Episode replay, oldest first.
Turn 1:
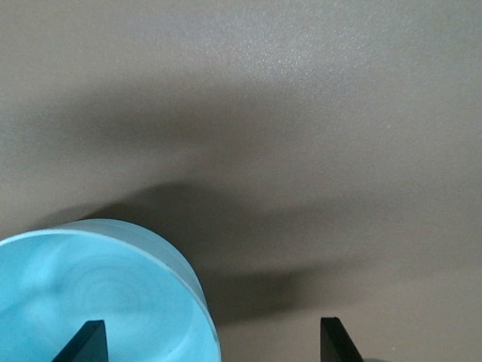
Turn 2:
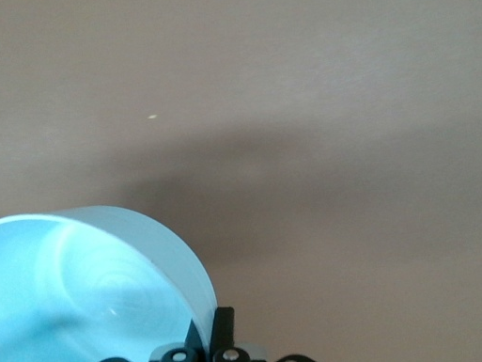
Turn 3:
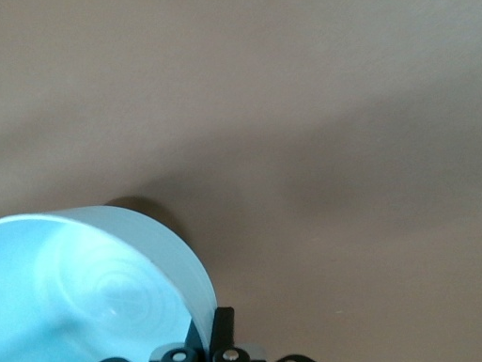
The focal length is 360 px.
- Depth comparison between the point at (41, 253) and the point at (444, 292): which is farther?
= point at (444, 292)
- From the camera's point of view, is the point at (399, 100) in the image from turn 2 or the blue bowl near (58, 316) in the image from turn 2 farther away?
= point at (399, 100) in the image from turn 2
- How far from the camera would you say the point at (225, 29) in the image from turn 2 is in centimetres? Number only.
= 33.1
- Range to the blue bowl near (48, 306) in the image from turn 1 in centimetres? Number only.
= 18.9
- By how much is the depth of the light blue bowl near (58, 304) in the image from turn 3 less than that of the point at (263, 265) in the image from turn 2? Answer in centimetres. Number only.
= 19.1
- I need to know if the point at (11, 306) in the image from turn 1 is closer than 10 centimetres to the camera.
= No.
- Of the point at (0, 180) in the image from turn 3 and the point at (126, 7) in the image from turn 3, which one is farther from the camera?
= point at (0, 180) in the image from turn 3
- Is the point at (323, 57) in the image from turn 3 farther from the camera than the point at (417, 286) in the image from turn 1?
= Yes.
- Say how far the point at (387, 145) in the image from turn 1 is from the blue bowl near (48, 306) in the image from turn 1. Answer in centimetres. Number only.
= 19.2
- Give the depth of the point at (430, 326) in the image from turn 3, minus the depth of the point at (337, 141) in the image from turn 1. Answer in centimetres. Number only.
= 18.1
